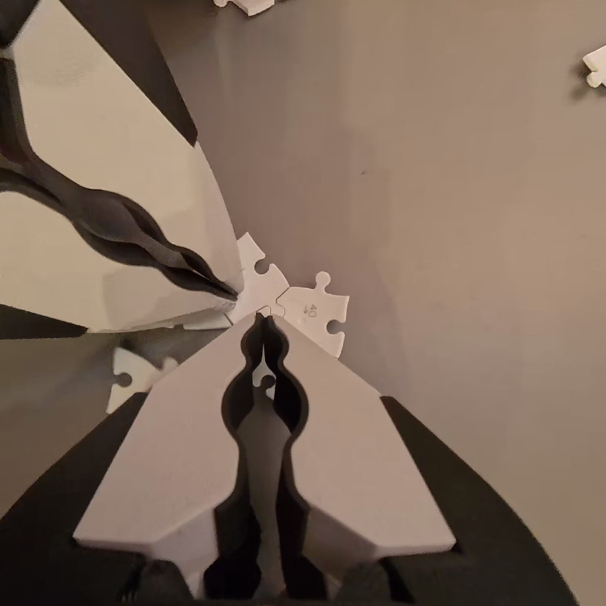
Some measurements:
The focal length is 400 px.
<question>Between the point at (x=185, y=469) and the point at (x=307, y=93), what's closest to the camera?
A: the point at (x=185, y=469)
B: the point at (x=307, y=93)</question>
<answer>A</answer>
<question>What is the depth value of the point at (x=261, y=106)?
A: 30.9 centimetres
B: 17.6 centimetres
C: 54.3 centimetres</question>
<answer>B</answer>
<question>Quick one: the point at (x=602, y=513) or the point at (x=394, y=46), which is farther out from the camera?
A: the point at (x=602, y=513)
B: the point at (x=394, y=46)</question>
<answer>B</answer>
